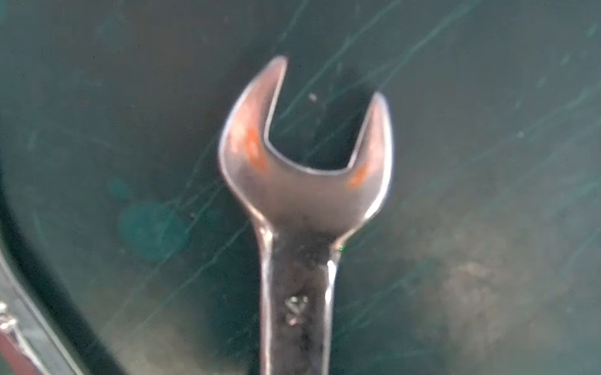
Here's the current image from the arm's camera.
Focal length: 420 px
From the look of it, the silver open-end wrench located at (304, 203) is 7.8 centimeters from the camera.
The direct distance between the spot at (198, 2) and the silver open-end wrench located at (304, 203) works out to 3.7 centimeters.
The camera's distance to the spot at (306, 146) comes out to 7.9 centimeters.
Measured from the camera, the spot at (178, 155) is 7.9 centimeters away.
The camera depth at the spot at (273, 53) is 7.7 centimeters.
The spot at (571, 98) has a depth from the camera of 8.1 centimeters.
